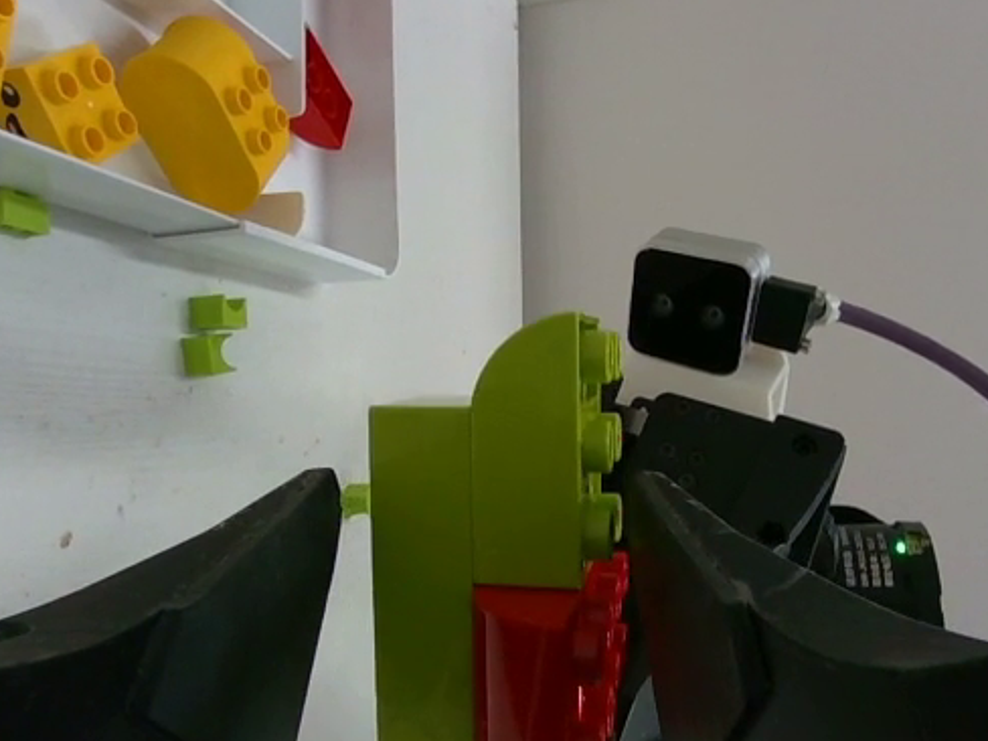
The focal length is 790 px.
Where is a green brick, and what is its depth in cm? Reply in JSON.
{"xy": [420, 440], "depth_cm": 13.9}
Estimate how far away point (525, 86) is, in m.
0.86
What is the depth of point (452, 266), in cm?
61.0
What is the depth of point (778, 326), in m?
0.27
